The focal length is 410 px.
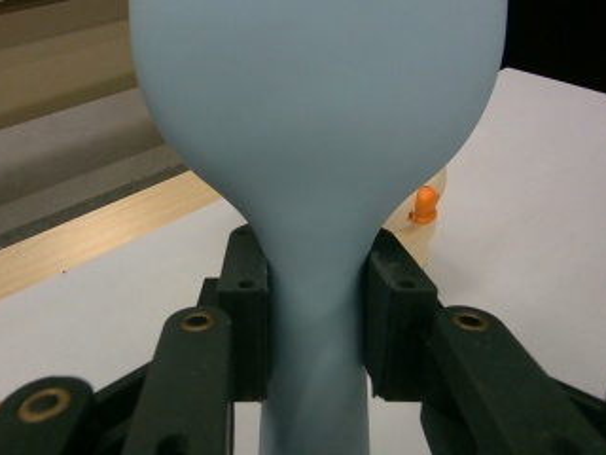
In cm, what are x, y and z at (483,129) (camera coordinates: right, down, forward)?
(19.9, -10.8, 46.8)

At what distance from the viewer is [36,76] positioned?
4.236 feet

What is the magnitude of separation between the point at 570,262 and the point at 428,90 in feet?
1.008

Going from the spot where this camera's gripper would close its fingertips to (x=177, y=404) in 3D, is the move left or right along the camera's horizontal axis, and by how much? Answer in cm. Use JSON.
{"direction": "left", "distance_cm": 1.8}

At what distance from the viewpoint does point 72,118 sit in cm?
208.3

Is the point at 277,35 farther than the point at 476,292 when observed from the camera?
No

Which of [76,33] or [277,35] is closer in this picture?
[277,35]

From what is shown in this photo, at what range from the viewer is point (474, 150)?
0.438 meters

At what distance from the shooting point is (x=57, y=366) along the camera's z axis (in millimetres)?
262

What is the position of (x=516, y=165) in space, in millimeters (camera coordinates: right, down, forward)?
(207, -60, 415)

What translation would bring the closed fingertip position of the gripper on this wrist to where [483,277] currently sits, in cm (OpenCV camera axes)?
(13.0, 2.9, 19.7)

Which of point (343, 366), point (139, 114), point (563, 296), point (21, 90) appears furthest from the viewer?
point (139, 114)

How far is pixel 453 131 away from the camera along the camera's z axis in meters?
0.080

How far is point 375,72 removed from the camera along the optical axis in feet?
0.230

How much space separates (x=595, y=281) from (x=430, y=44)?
30.8 cm

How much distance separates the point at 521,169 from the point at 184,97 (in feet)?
1.342

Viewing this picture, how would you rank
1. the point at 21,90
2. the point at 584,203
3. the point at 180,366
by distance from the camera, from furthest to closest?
the point at 21,90, the point at 584,203, the point at 180,366

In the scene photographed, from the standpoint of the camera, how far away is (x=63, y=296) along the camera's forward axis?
0.308 meters

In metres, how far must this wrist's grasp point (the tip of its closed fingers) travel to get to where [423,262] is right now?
0.191

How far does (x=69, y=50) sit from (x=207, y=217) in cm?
129.9

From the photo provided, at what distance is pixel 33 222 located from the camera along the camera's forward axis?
1.447 meters

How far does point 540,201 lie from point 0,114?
1551mm

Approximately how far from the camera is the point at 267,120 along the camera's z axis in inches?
2.89

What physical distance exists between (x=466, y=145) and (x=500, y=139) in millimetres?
38

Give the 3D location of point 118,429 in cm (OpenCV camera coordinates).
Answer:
(-2.9, 3.2, 6.2)

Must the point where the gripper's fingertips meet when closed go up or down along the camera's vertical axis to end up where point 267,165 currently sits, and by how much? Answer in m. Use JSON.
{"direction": "up", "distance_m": 0.019}
